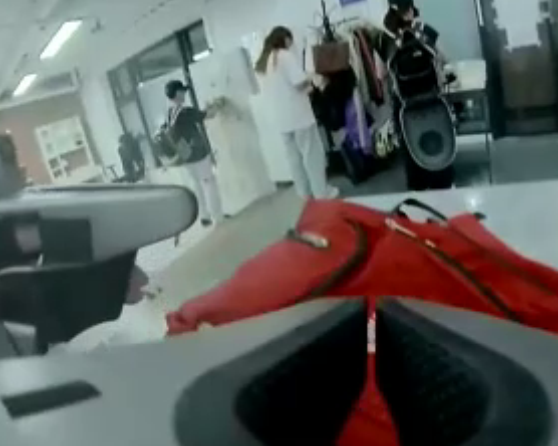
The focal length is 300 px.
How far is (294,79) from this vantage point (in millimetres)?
2189

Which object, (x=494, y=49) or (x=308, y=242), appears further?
(x=494, y=49)

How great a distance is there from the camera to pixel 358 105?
8.107 ft

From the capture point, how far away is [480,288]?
0.923 ft

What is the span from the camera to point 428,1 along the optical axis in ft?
7.377

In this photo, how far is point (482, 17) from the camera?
6.545ft

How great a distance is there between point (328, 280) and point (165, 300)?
7.527 feet

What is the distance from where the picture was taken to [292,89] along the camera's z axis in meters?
2.249

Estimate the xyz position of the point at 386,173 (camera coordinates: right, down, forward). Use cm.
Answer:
(98.0, -43.7, 265.2)

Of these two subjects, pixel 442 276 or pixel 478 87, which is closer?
pixel 442 276

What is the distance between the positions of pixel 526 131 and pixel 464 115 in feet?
2.373

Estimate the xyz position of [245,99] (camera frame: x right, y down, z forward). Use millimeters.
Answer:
(-417, -1348, 3265)

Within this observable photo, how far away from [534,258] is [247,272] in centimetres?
39.8

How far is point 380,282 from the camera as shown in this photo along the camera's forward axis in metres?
0.317

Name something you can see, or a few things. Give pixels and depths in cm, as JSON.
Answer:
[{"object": "backpack", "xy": [420, 262], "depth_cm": 31.2}]

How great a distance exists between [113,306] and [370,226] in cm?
27.7

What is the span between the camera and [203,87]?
3.506m
